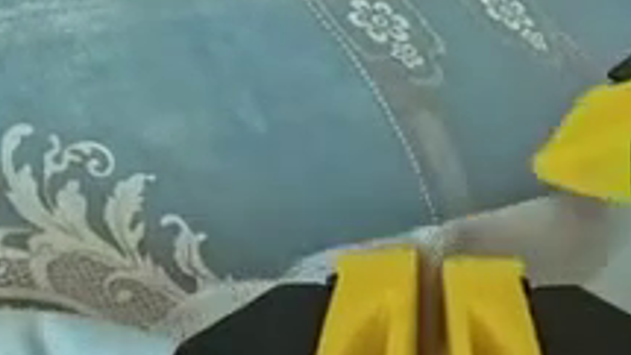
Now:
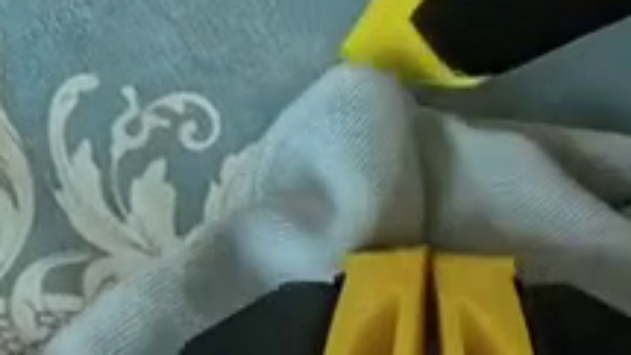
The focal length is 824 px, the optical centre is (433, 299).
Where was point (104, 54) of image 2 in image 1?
[36, 114]
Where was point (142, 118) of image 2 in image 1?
[63, 154]
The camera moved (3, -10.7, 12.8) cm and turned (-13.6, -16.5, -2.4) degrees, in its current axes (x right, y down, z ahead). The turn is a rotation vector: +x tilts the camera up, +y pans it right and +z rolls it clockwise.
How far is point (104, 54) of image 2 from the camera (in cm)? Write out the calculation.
In image 1: (36, 114)
Lens distortion: too large to triangulate
Depth by eye ≈ 25.4 cm
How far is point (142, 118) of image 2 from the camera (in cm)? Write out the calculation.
In image 1: (63, 154)
Lens distortion: too large to triangulate
Depth by eye ≈ 25.1 cm
